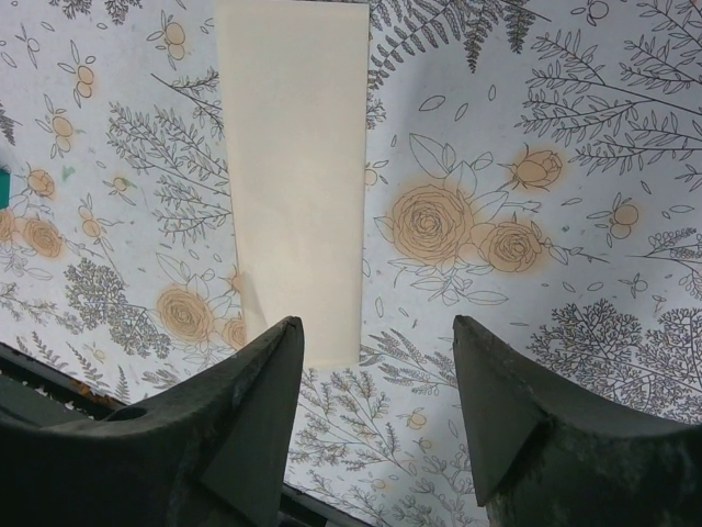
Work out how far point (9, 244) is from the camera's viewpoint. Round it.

That's 13 in.

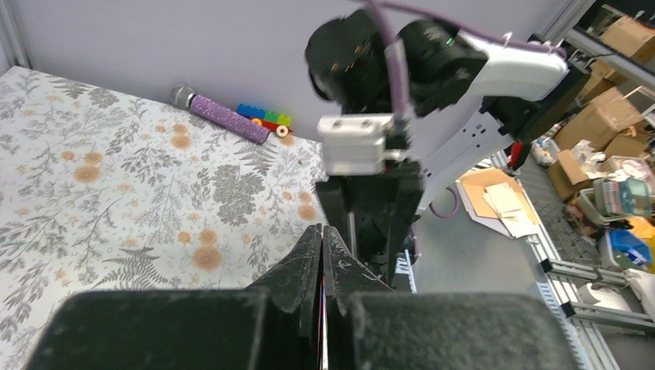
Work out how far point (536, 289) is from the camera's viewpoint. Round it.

That's 31 in.

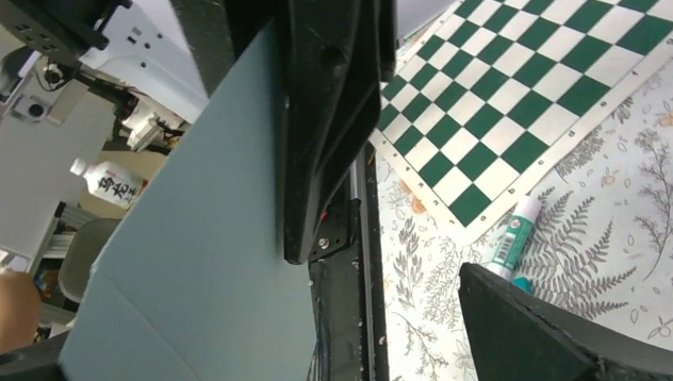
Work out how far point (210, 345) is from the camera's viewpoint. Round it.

That's 5 in.

